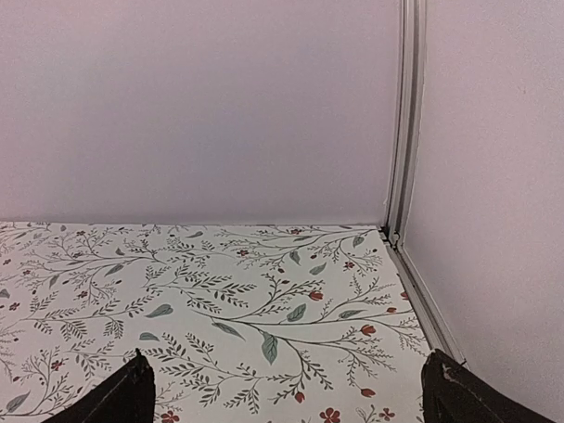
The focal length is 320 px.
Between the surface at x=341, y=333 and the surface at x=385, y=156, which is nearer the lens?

surface at x=341, y=333

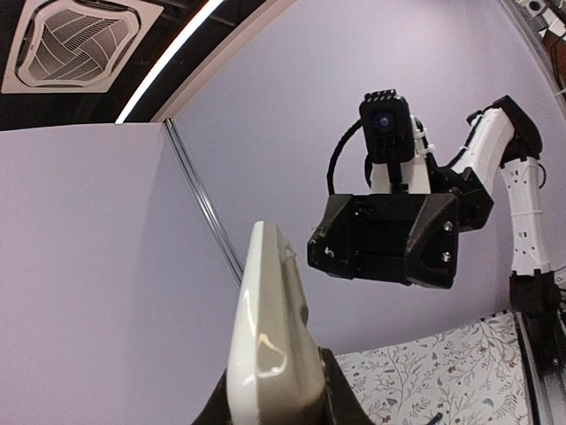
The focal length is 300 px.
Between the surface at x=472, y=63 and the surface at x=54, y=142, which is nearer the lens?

surface at x=472, y=63

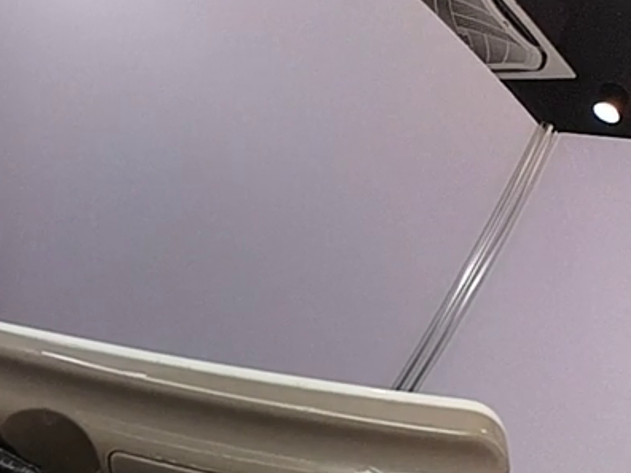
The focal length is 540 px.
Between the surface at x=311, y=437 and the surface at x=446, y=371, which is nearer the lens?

surface at x=311, y=437

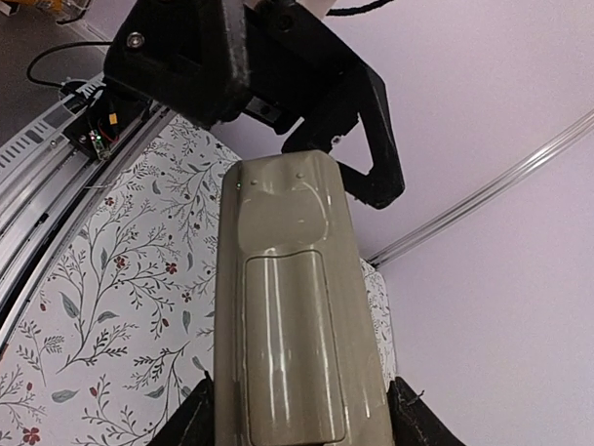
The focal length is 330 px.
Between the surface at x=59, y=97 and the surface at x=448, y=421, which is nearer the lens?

surface at x=59, y=97

